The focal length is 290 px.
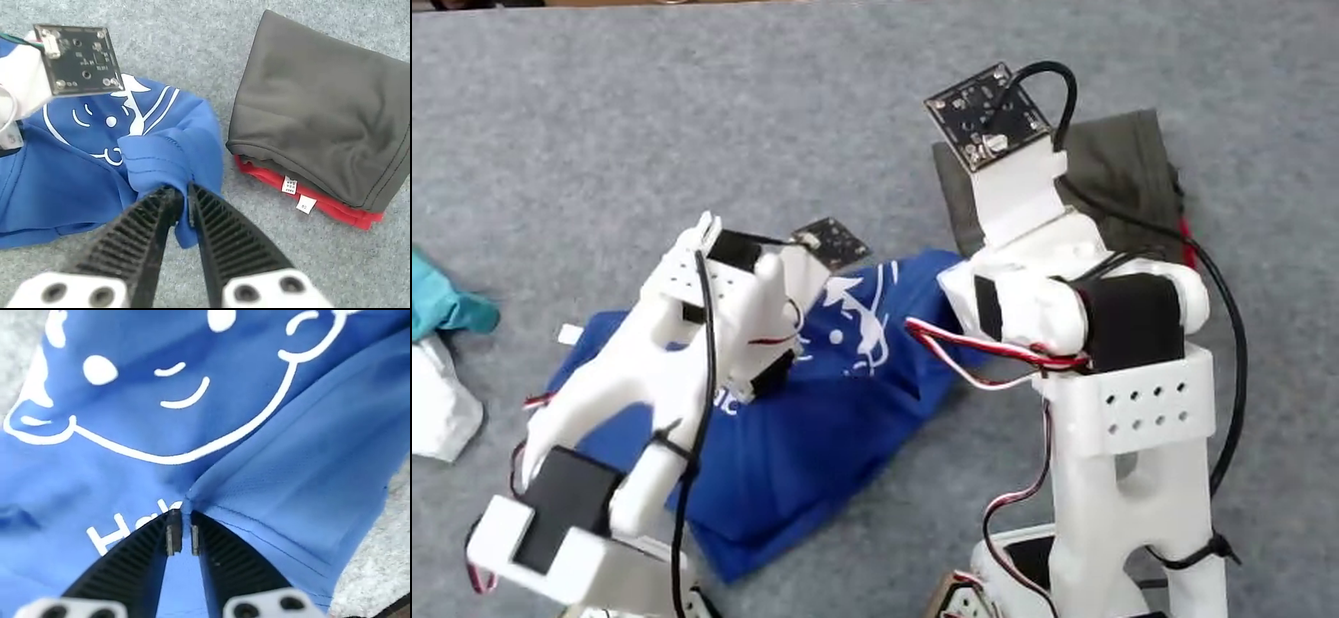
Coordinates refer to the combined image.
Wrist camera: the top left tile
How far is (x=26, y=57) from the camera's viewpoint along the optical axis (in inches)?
5.82

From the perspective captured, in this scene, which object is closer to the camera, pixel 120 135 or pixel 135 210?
pixel 135 210

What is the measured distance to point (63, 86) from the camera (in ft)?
0.491

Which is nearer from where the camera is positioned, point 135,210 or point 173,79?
point 135,210

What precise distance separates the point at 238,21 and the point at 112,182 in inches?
8.07

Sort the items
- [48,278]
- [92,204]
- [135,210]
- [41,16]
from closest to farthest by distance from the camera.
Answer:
[48,278]
[135,210]
[92,204]
[41,16]

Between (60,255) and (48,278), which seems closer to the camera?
(48,278)

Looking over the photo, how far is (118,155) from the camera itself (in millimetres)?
251

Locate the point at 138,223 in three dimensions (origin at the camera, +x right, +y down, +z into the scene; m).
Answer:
(-0.022, 0.026, 0.104)

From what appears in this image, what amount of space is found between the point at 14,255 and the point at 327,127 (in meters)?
0.304

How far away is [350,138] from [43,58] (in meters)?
0.243

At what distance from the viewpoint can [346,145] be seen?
0.261 meters

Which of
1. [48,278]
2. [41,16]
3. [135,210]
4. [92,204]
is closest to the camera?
[48,278]

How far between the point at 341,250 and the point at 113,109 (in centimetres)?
26.7

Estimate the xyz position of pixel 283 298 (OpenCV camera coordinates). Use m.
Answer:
(0.020, 0.036, 0.071)

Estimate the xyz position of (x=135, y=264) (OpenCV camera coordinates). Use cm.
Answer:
(-2.0, 3.3, 8.6)

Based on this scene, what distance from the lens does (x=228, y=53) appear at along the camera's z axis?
300 mm

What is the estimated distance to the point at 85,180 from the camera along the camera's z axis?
0.808 ft

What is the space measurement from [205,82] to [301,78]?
92mm

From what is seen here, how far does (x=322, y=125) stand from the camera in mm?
260

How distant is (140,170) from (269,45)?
0.199 meters

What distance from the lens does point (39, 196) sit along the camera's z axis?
0.241 m

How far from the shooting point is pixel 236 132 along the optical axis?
256 millimetres
